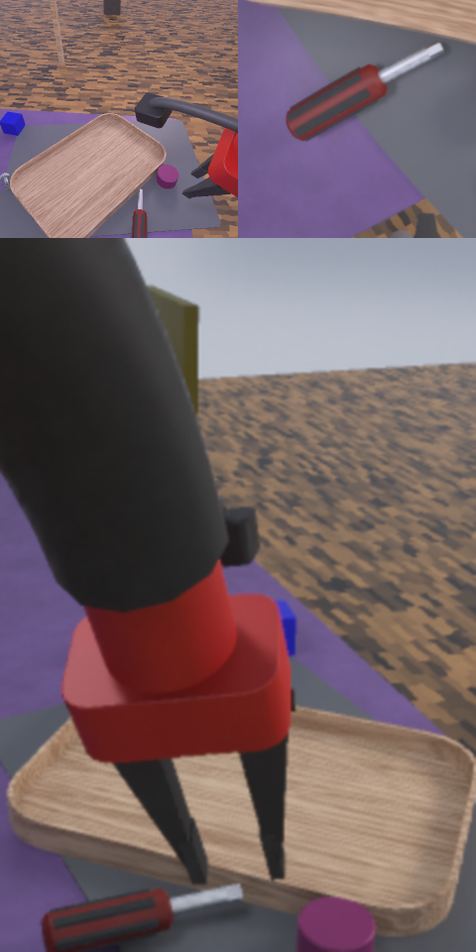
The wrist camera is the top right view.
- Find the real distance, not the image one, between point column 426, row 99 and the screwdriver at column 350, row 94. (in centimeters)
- I'd say 5.6 cm.
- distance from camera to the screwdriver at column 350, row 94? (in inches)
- About 8.2 in from the camera.
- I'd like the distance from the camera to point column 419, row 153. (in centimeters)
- I'd estimate 23.3 cm.
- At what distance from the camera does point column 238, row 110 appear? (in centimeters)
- It's roughly 25.7 cm from the lens.
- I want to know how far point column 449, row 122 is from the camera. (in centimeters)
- Roughly 22.5 cm.
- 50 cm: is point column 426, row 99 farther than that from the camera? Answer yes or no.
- No.
